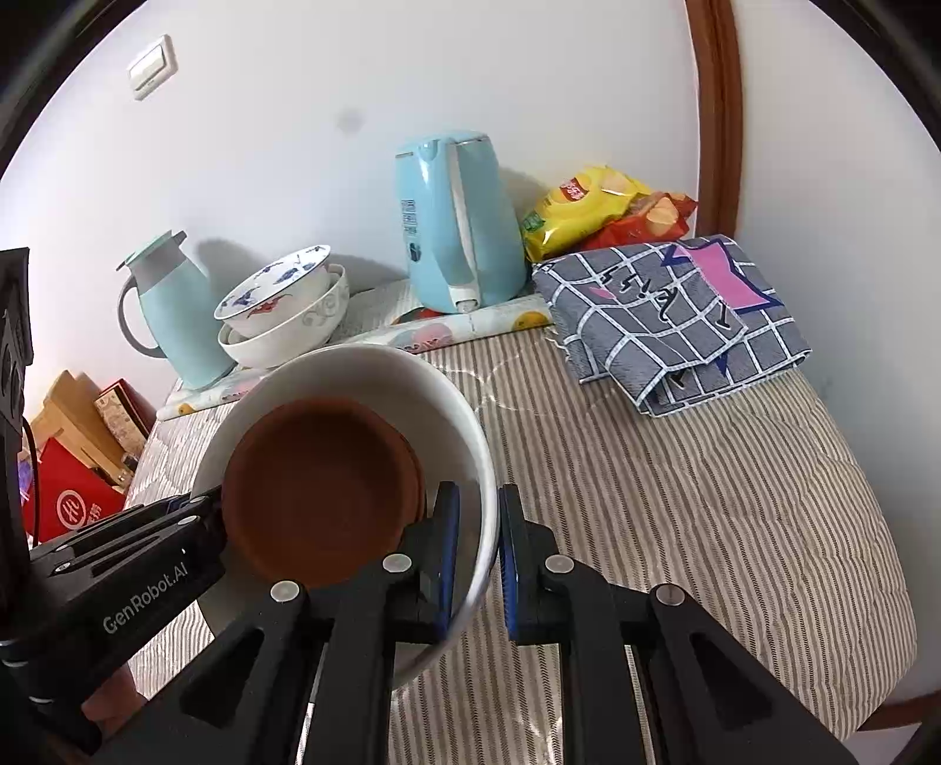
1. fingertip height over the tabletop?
0.130 metres
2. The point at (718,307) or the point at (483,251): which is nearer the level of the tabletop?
The point at (718,307)
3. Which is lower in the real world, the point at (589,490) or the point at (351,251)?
The point at (589,490)
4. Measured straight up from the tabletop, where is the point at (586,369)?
0.016 metres
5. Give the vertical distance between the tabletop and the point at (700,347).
0.029 metres
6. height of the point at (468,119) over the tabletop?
0.216 metres
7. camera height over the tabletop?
0.250 metres
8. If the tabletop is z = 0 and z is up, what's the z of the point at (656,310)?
0.043 metres
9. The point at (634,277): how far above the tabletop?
0.062 metres
